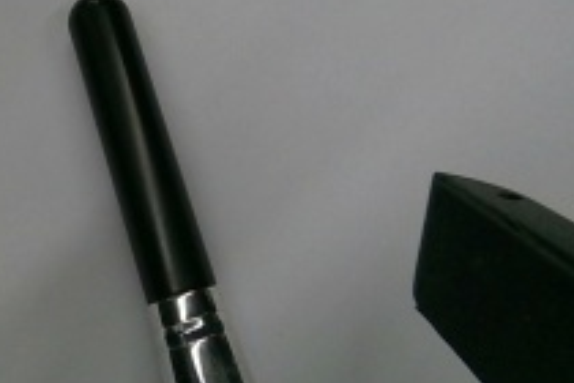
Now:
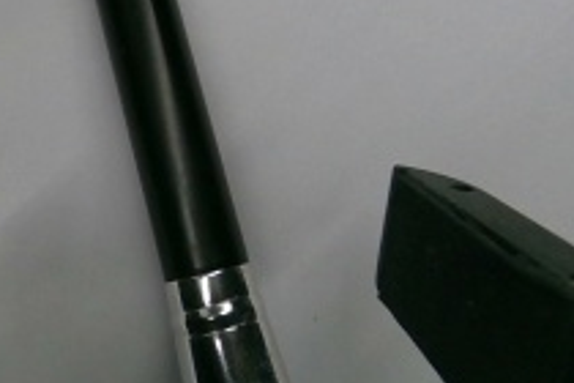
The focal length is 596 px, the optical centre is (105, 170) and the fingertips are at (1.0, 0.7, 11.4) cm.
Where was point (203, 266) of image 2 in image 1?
[178, 288]
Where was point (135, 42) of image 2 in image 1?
[114, 108]
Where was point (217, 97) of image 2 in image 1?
[189, 148]
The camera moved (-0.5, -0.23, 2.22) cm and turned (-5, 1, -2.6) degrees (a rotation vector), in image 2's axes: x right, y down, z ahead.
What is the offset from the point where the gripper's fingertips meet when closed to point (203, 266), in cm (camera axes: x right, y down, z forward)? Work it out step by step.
Same point in image 1: (178, 288)
Lens distortion: small
With the camera's turn undone = (178, 288) rotated by (5, -1, 2.6) degrees = (162, 237)
Disparity in x = 162 − 203 = -41 px
Pixels from centre = 162 − 105 = 57 px
Depth = (focal length × move right − pixels from centre × move ahead) ÷ disparity = (596 × (-0.5) − 57 × 2.22) ÷ (-41) = (-298 − 126.54) ÷ (-41) = -424.54 ÷ (-41) = 10.4 cm
Right of the camera = (x − centre x) × depth ÷ focal length = (203 − 105) × 10.4 ÷ 596 = 1.7 cm
Down from the camera = (y − centre y) × depth ÷ focal length = (266 − 170) × 10.4 ÷ 596 = 1.7 cm
Offset = (right, down, depth) − fingertips = (1.7, 1.7, 10.4) − (1.0, 0.7, 11.4) = (0.7, 1.0, -1.0) cm
Between the fingers? yes
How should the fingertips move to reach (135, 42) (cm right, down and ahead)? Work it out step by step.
Same point in image 1: (114, 108)
Lens distortion: small
With the camera's turn undone = (114, 108) rotated by (5, -1, 2.6) degrees = (108, 55)
Disparity in x = 108 − 135 = -27 px
Pixels from centre = 108 − 105 = 3 px
Depth = (focal length × move right − pixels from centre × move ahead) ÷ disparity = (596 × (-0.5) − 3 × 2.22) ÷ (-27) = (-298 − 6.66) ÷ (-27) = -304.66 ÷ (-27) = 11.3 cm
Right of the camera = (x − centre x) × depth ÷ focal length = (135 − 105) × 11.3 ÷ 596 = 0.6 cm
Down from the camera = (y − centre y) × depth ÷ focal length = (42 − 170) × 11.3 ÷ 596 = -2.4 cm
Offset = (right, down, depth) − fingertips = (0.6, -2.4, 11.3) − (1.0, 0.7, 11.4) = (-0.4, -3.1, -0.1) cm
Between the fingers? no
